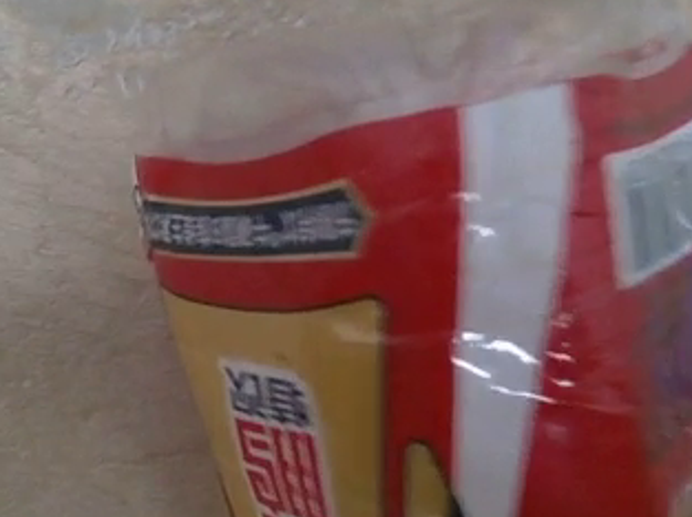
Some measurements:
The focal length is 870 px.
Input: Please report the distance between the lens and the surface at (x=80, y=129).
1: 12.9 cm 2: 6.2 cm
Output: 1
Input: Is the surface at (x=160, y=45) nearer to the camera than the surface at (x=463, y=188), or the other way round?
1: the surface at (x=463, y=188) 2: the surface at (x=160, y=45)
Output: 1
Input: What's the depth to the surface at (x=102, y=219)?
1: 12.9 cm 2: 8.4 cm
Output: 1
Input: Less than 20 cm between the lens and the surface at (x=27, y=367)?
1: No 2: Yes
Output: 2
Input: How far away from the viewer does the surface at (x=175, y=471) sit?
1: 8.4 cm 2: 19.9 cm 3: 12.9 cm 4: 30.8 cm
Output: 3
